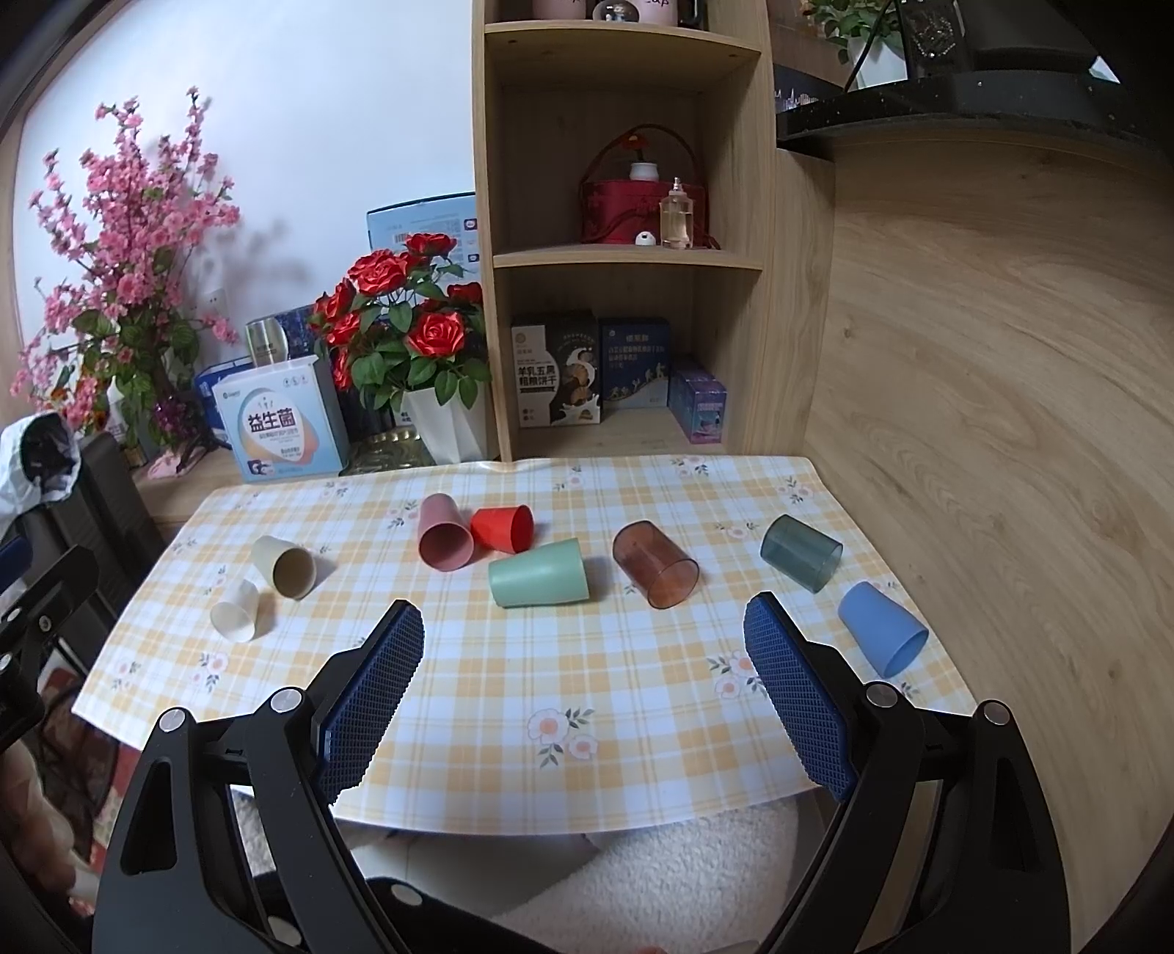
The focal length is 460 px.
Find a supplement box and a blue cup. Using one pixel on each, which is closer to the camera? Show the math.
Supplement box: at (556, 349), depth ~ 86.6 cm
Blue cup: at (890, 637), depth ~ 37.0 cm
Depths: 37.0 < 86.6
Closer: blue cup
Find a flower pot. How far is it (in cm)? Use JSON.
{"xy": [458, 435], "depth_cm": 73.7}
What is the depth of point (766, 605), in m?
0.102
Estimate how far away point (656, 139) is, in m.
0.702
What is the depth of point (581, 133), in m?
0.722
